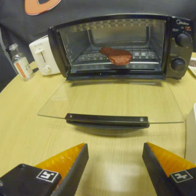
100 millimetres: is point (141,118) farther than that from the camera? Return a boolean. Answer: True
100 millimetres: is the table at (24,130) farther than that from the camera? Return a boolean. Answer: True
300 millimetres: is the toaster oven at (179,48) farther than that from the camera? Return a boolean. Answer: False
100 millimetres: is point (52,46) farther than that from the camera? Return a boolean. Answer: True
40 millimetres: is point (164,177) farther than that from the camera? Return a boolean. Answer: True
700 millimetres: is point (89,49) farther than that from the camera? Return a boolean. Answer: False
